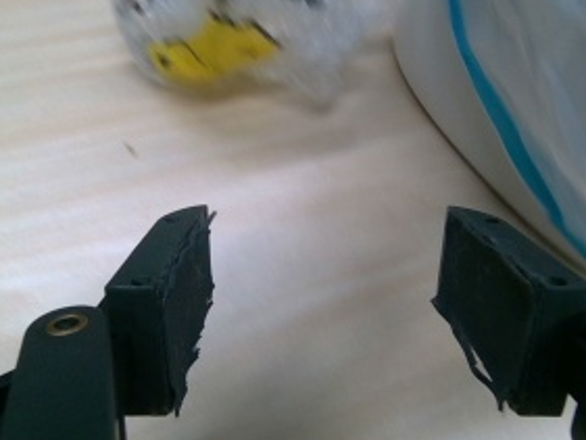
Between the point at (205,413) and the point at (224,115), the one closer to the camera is the point at (205,413).
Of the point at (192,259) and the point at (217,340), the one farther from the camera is the point at (217,340).
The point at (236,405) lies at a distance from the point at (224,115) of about 0.11 metres.
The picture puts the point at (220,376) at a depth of 0.13 metres.
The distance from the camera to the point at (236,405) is 0.13 metres.
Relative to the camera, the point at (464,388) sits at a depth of 0.14 metres.
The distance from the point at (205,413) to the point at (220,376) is 0.01 metres.
